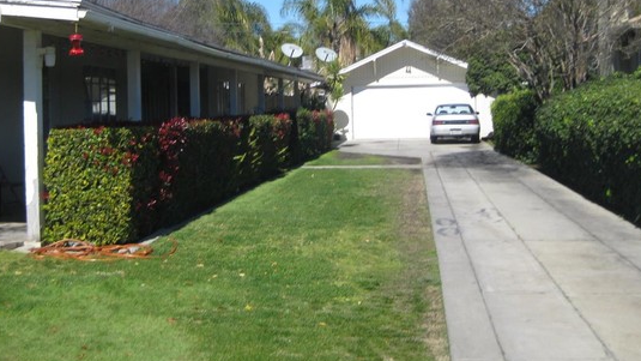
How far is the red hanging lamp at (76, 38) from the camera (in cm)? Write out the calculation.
Edge pixels: (76, 23), (76, 56)
Actual size ~ 34.9 cm
Size in pixels = 56 - 23 = 33 px
Focal length ~ 750 px
Depth = focal length * actual size / size in pixels = 750 * 34.9 / 33 = 793.2 cm
